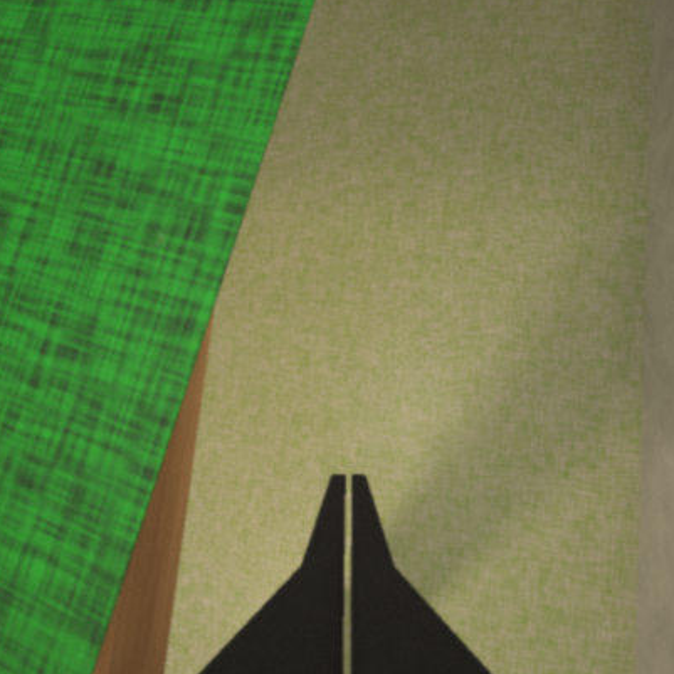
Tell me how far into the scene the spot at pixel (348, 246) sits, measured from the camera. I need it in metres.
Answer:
About 0.893 metres.
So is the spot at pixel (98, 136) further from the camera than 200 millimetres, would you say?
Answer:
no
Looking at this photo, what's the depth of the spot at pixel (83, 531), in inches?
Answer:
Estimated at 4.7 inches.
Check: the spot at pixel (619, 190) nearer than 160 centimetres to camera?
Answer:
yes
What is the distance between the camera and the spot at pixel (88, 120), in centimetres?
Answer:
The camera is 13.5 centimetres from the spot at pixel (88, 120).
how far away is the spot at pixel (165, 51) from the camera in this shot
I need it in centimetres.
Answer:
The camera is 13.1 centimetres from the spot at pixel (165, 51).
